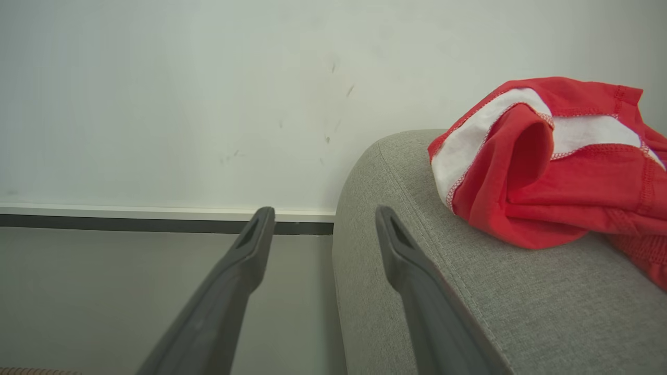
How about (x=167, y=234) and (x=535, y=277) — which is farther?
(x=167, y=234)

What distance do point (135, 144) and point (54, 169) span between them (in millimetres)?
185

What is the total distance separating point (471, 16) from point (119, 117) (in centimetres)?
60.6

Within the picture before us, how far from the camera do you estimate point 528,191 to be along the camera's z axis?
16.3 cm

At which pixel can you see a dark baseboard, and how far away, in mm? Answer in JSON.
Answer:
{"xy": [157, 224], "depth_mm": 561}

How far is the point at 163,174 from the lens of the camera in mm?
492

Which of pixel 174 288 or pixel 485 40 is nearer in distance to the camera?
pixel 485 40

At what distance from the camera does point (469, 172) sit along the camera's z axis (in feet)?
0.535

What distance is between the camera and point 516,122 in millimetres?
137

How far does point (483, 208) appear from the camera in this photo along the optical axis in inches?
6.15

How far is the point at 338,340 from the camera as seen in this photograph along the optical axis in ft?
1.395

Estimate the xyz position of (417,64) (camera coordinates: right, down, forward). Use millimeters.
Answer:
(139, -239, 416)

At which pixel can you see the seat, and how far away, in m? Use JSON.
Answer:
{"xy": [468, 291], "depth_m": 0.152}

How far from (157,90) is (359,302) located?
0.455 metres

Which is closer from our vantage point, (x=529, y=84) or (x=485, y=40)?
(x=529, y=84)

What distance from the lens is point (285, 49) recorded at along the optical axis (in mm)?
389

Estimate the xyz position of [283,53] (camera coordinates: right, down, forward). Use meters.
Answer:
(-0.080, -0.242, 0.392)

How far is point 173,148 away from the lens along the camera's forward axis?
46.4 centimetres

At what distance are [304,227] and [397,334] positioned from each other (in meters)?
0.429
